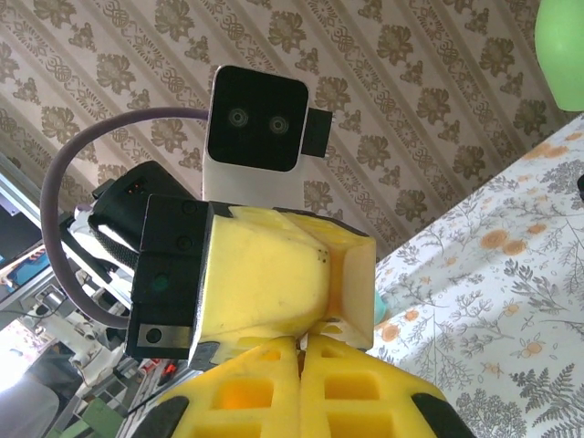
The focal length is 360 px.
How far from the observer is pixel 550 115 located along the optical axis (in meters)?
0.69

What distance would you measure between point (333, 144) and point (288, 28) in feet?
0.71

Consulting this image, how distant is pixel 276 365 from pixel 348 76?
25.62 inches

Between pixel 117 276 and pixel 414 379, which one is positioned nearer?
pixel 414 379

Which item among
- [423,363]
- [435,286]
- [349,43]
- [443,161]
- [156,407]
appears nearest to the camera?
[156,407]

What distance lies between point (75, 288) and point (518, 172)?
0.66 m

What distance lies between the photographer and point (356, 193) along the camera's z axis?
0.71 m

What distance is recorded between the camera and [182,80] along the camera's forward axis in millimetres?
634

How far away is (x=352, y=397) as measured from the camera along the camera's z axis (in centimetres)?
7.4

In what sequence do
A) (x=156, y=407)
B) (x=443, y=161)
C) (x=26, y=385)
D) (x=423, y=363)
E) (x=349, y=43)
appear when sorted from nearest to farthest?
(x=156, y=407)
(x=423, y=363)
(x=349, y=43)
(x=443, y=161)
(x=26, y=385)

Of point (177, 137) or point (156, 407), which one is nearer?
point (156, 407)

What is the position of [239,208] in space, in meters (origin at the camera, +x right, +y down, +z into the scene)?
(-0.018, -0.003, 0.117)

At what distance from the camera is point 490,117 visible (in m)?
0.68

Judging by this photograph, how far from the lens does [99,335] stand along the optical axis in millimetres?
1198

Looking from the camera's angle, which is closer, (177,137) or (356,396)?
(356,396)

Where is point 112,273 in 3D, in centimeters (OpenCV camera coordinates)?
(-23.0, 6.9, 44.7)

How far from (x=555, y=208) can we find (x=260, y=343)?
0.54 meters

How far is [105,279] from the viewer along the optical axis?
0.47 metres

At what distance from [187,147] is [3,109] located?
1.074 feet

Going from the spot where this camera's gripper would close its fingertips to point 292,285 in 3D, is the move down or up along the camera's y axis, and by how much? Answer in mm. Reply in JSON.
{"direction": "up", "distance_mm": 21}

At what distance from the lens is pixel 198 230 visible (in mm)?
148

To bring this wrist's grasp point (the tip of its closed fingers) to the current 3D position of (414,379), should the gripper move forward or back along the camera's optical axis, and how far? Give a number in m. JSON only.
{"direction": "back", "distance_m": 0.025}

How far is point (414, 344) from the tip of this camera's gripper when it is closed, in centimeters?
41.5

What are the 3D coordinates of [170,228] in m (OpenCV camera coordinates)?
(-0.050, 0.004, 0.144)

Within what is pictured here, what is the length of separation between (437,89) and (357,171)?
21.1 cm

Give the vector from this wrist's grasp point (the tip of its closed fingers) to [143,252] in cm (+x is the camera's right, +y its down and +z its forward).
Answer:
(-6.1, -2.2, 4.7)

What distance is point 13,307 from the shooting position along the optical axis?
2.521ft
